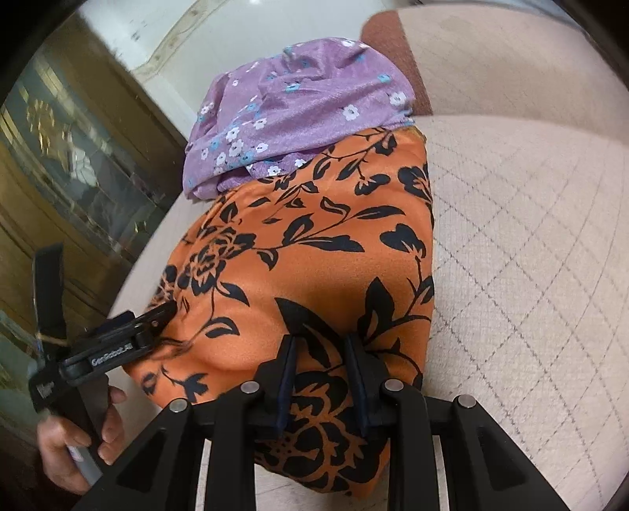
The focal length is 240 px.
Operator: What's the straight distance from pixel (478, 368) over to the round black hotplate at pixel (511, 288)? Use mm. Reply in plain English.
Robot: This photo doesn't show any round black hotplate.
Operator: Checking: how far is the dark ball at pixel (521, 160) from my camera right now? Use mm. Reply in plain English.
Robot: I can't find the dark ball in this picture.
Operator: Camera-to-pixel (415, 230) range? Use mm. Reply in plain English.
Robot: The distance between the camera and pixel (415, 230) comes out to 131 millimeters.
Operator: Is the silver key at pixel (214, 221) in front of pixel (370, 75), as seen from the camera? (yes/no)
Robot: I can't find the silver key in this picture.
